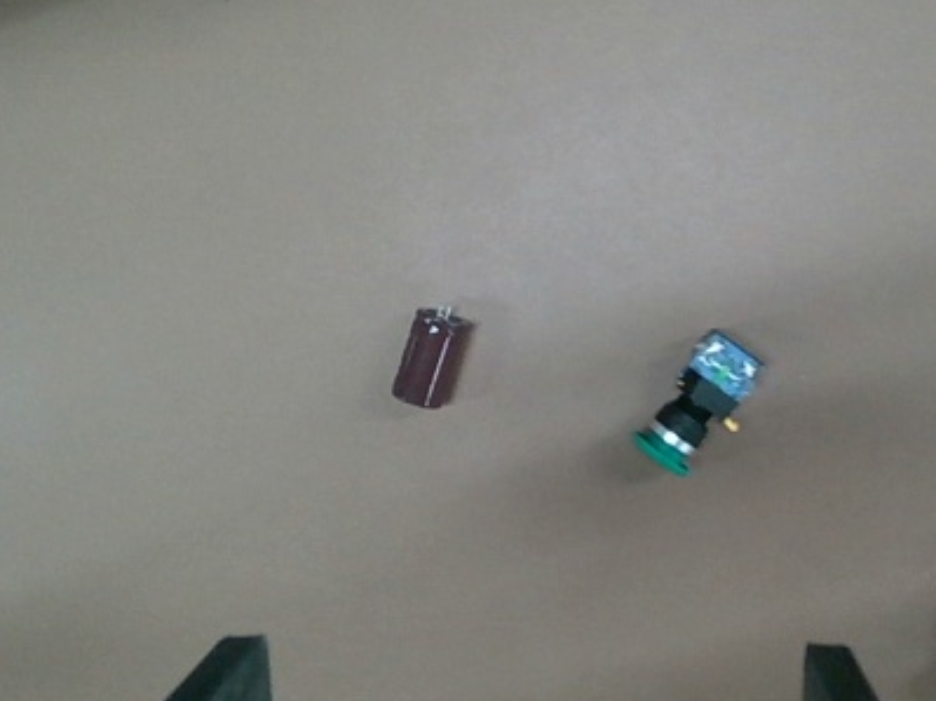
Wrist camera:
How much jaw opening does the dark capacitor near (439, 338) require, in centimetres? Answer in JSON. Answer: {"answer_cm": 3.4}
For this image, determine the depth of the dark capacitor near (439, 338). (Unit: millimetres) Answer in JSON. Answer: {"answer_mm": 501}
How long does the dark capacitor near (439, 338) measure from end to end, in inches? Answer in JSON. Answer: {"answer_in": 2.2}
